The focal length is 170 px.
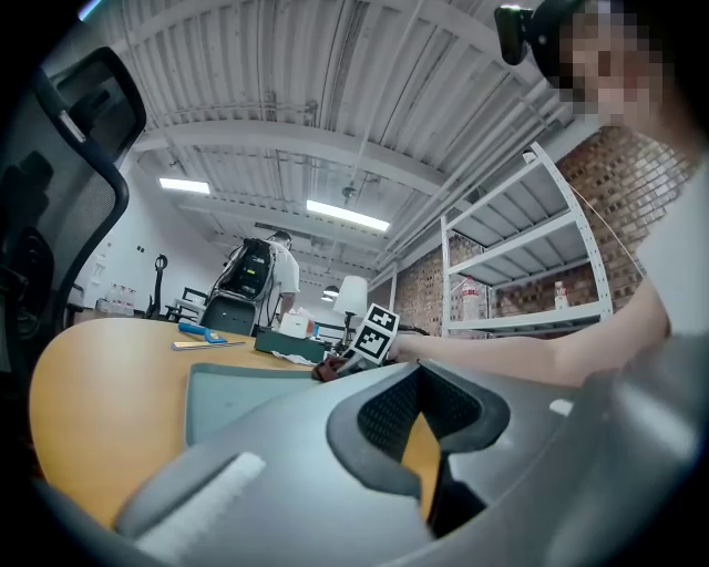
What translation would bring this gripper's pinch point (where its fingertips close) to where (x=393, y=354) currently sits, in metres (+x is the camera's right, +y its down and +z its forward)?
(0.060, 0.089, 0.194)

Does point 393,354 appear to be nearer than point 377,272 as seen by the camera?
Yes

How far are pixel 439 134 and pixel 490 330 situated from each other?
2008 millimetres

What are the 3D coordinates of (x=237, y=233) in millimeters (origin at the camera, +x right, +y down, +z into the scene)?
(-3269, -1308, 3872)

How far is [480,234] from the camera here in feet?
4.142

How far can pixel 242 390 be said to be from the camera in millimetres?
200

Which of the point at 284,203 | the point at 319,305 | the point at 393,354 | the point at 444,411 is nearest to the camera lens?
the point at 444,411

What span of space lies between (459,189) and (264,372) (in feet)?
7.420

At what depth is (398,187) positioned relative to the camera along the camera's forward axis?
2238 mm

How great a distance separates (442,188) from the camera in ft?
5.360

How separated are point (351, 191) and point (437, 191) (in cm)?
101.2

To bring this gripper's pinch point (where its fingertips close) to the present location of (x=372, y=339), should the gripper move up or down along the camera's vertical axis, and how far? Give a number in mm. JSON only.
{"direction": "down", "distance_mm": 51}

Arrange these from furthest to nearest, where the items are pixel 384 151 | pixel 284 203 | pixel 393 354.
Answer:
pixel 284 203
pixel 384 151
pixel 393 354

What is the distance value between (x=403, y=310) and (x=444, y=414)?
308.5 cm

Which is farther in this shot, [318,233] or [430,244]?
[318,233]

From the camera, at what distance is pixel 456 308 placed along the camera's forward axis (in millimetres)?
1827

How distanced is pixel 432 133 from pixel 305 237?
3110mm

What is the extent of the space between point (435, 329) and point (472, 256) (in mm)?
1058

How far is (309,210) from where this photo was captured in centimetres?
302.1

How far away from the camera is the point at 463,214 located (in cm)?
115.1

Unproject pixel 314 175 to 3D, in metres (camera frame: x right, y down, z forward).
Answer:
(-0.676, -1.614, 2.260)

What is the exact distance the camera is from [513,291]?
43.30 inches

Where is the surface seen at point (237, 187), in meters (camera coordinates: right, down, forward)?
(-2.320, -1.803, 2.560)

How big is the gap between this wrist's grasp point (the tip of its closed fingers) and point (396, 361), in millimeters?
245

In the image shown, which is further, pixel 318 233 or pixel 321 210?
pixel 318 233

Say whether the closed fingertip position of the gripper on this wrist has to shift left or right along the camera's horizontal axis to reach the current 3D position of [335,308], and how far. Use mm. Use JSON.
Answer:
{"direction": "left", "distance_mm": 115}

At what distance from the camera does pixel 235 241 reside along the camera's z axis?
398.4 cm
